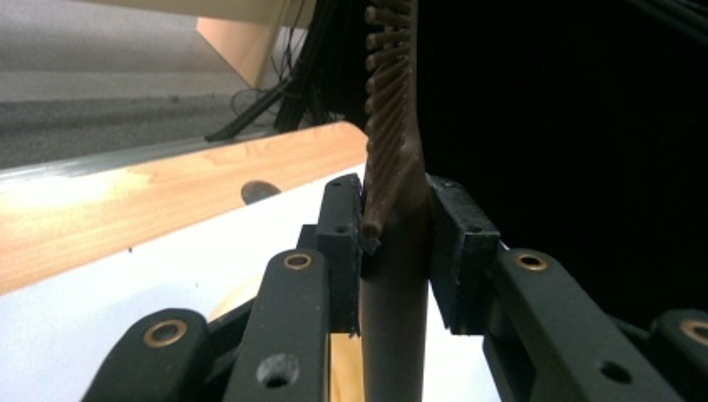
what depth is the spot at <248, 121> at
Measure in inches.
approx. 58.6in
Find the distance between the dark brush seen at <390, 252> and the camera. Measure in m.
approx. 0.092m
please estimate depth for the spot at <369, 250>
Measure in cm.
approx. 9.1cm
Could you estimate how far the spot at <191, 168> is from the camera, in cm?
approx. 38.6cm
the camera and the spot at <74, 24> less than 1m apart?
nope
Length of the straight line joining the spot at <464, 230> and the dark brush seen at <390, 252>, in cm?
approx. 2.1cm
